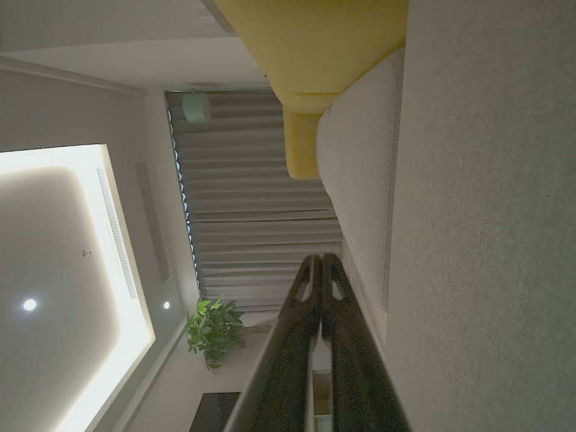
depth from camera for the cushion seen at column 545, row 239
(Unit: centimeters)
About 12.5cm.

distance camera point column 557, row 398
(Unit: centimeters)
About 11.4cm.

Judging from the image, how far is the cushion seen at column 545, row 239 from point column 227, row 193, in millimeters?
About 3883mm.

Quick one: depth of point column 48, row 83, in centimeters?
About 241.4cm.

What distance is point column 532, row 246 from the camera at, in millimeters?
About 133mm.

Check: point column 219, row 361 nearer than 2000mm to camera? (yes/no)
No.

